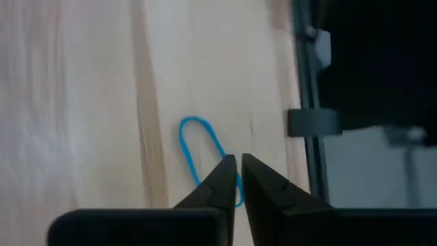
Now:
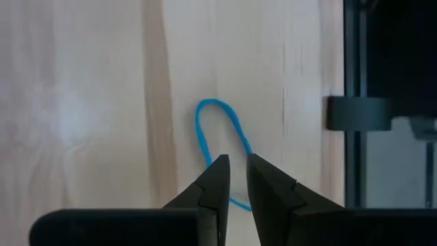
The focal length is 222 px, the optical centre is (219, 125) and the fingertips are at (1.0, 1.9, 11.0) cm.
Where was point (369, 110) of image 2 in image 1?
[322, 118]
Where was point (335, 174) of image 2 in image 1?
[300, 174]
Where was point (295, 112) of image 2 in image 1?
[261, 123]
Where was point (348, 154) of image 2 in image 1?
[310, 156]
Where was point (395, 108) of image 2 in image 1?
[346, 117]
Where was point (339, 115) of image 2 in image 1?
[298, 123]
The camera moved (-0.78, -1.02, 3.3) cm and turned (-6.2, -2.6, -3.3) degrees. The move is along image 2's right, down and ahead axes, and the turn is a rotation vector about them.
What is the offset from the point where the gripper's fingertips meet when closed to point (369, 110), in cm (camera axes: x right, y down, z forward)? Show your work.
Same point in image 1: (322, 118)
Lens distortion: small
Without the rotation = (322, 118) rotated by (6.2, 2.6, 3.3) degrees = (336, 100)
Disparity in x = 336 − 369 = -33 px
Pixels from centre = 336 − 219 = 117 px
Depth = (focal length × move right − pixels from centre × move ahead) ÷ disparity = (222 × (-0.78) − 117 × 3.3) ÷ (-33) = (-173.16 − 386.1) ÷ (-33) = -559.26 ÷ (-33) = 16.9 cm
Right of the camera = (x − centre x) × depth ÷ focal length = (369 − 219) × 16.9 ÷ 222 = 11.4 cm
Down from the camera = (y − centre y) × depth ÷ focal length = (110 − 125) × 16.9 ÷ 222 = -1.1 cm
Offset = (right, down, depth) − fingertips = (11.4, -1.1, 16.9) − (1.0, 1.9, 11.0) = (10.4, -3.0, 5.9) cm
Between the fingers? no
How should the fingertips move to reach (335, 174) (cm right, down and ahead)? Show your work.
Same point in image 1: (300, 174)
Lens distortion: small
Without the rotation = (300, 174) rotated by (6.2, 2.6, 3.3) degrees = (308, 155)
Disparity in x = 308 − 335 = -27 px
Pixels from centre = 308 − 219 = 89 px
Depth = (focal length × move right − pixels from centre × move ahead) ÷ disparity = (222 × (-0.78) − 89 × 3.3) ÷ (-27) = (-173.16 − 293.7) ÷ (-27) = -466.86 ÷ (-27) = 17.3 cm
Right of the camera = (x − centre x) × depth ÷ focal length = (335 − 219) × 17.3 ÷ 222 = 9.0 cm
Down from the camera = (y − centre y) × depth ÷ focal length = (174 − 125) × 17.3 ÷ 222 = 3.8 cm
Offset = (right, down, depth) − fingertips = (9.0, 3.8, 17.3) − (1.0, 1.9, 11.0) = (8.0, 1.9, 6.3) cm
Between the fingers? no
